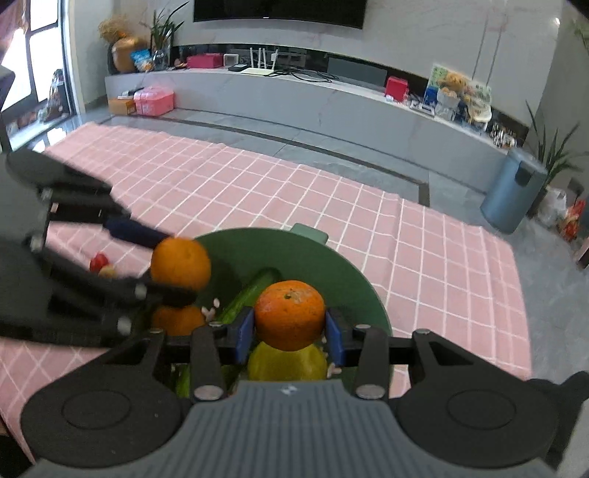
Q1. Work out how far the point at (406,152) is from the camera's viewpoint.
A1. The camera's distance to the point at (406,152) comes out to 142.8 cm.

Q2. Farther one, the point at (368,289) or the point at (439,418)?
A2. Ranking the point at (368,289) and the point at (439,418) by depth, the farther comes out as the point at (368,289).

Q3. Say the depth of the point at (293,144).
A3. The z-distance from the camera to the point at (293,144) is 146.0 cm.

Q4. Check which of the point at (464,96) and the point at (129,411) is farther from the camera.
A4. For the point at (464,96) versus the point at (129,411), the deeper object is the point at (464,96).

Q5. Does the point at (177,134) sit beyond the 60 cm mark from the camera?
A5. Yes.

Q6. If I drew a straight line from the point at (406,152) to the point at (368,289), how long would it be?
A6. The segment joining the point at (406,152) and the point at (368,289) has a length of 148.5 cm.

Q7. Estimate the true distance between the point at (293,144) and the point at (177,134).
A7. A string stretched from the point at (293,144) to the point at (177,134) would measure 73.1 cm.

